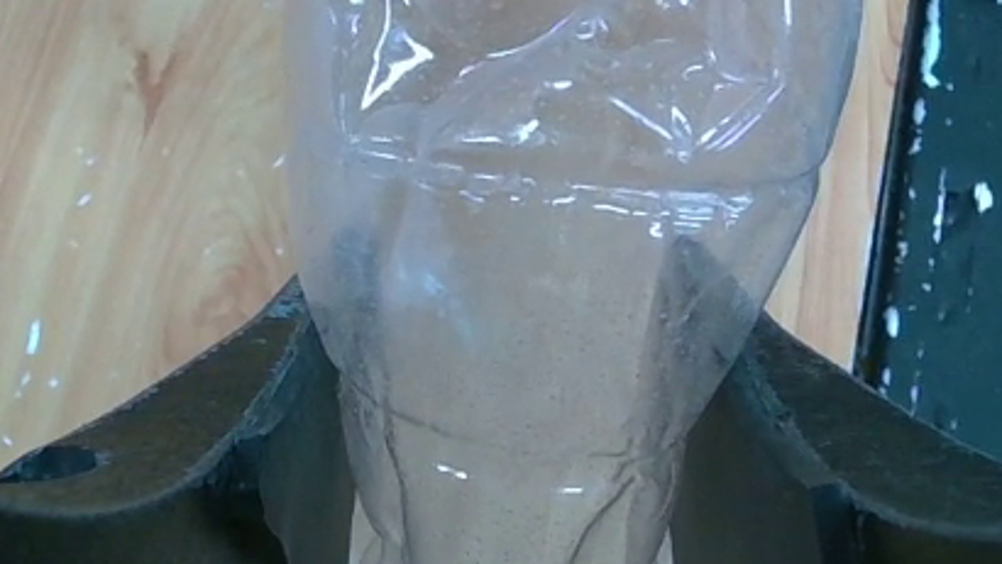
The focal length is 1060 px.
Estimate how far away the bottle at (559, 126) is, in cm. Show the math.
Actual size ≈ 4.9 cm
Opposite edges: (294, 126), (834, 126)
Apparent size = 834 - 294 = 540 px
Distance from the camera = focal length × actual size / apparent size = 1060 × 4.9 / 540 = 9.6 cm
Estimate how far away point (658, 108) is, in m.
0.090
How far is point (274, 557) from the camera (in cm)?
8.7
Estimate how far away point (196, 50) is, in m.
0.297
